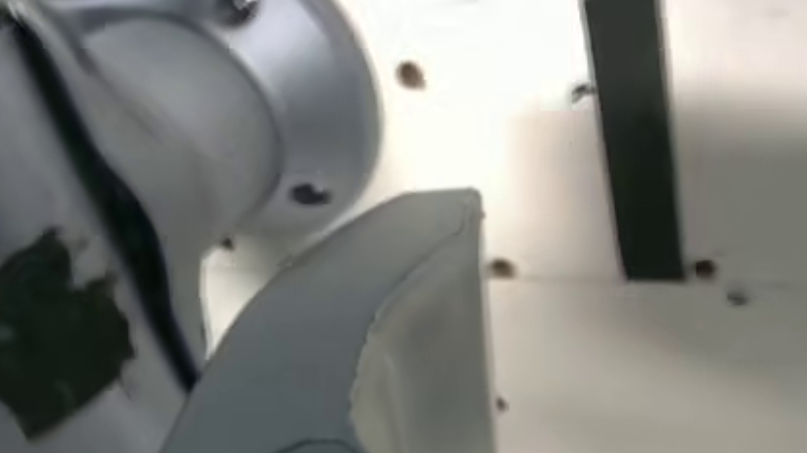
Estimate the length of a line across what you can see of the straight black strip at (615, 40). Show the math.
Actual size ≈ 1.9 cm
Opposite edges: (588, 44), (663, 34)
Size in pixels = √((663 - 588)² + (44 - 34)²) = 76 px
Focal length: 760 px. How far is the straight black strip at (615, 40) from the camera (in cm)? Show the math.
Distance from the camera = focal length × actual size / size in pixels = 760 × 1.9 / 76 = 19.0 cm
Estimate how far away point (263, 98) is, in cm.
21.1
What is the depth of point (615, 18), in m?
0.191
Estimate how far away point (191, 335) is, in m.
0.185
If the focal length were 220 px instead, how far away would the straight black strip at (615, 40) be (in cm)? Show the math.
Distance from the camera = focal length × actual size / size in pixels = 220 × 1.9 / 76 = 5.5 cm
